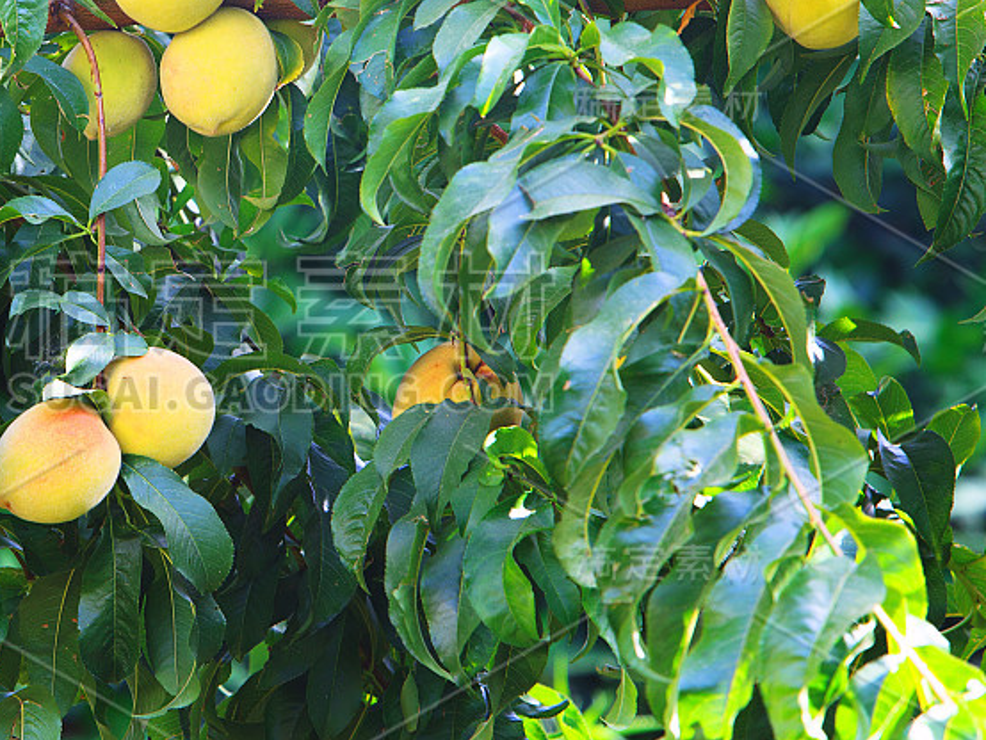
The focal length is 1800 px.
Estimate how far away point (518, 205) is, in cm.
94.2
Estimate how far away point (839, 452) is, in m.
0.90
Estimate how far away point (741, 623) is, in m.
0.85
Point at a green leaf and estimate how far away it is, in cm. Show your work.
Location: (732, 628)
Opposite edges: (691, 737), (785, 491)
Size in the image = √((785 - 691)² + (737 - 491)²) = 263 px
Actual size ≈ 12.4 cm
Depth = focal length × actual size / size in the image = 1800 × 12.4 / 263 = 84.9 cm
